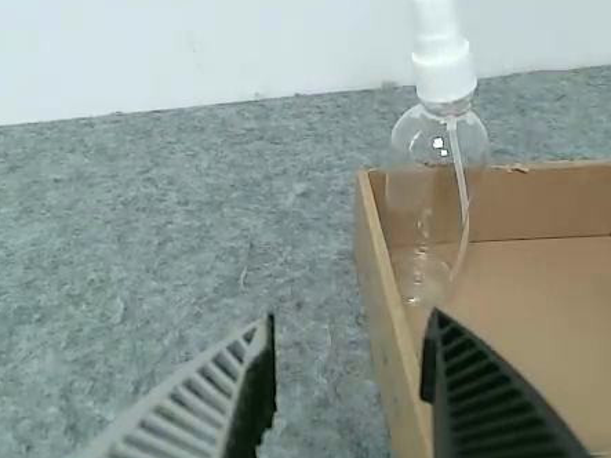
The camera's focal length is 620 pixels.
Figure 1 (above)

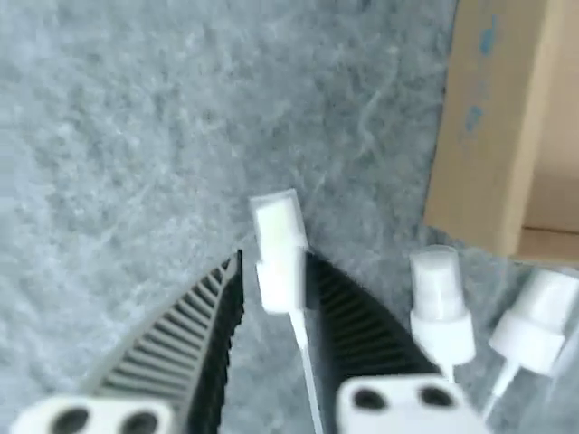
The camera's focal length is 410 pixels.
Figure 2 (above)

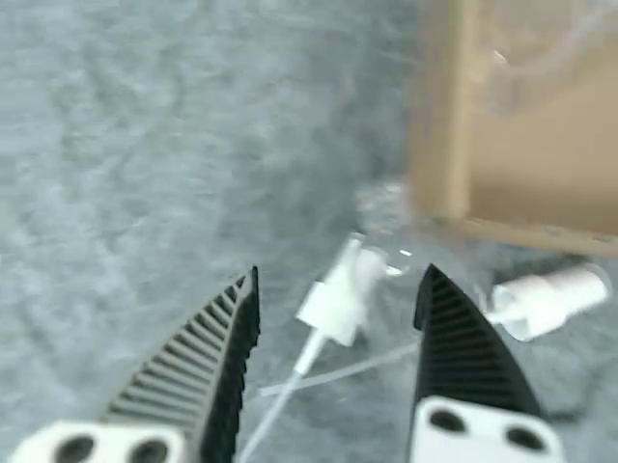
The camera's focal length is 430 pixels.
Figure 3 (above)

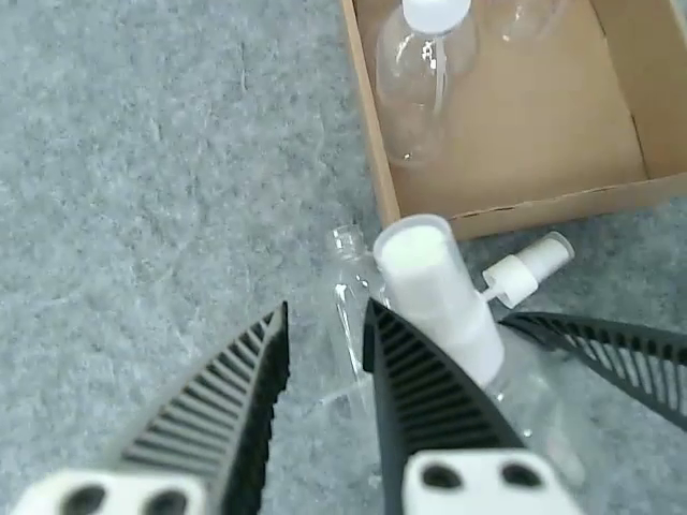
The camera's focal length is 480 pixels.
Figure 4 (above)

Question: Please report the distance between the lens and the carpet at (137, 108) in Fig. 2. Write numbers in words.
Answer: fourteen centimetres

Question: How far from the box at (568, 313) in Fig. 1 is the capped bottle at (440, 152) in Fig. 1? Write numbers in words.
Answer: twelve centimetres

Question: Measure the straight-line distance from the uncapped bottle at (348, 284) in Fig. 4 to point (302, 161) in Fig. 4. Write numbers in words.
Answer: ten centimetres

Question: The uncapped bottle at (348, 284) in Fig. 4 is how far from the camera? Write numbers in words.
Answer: thirty-one centimetres

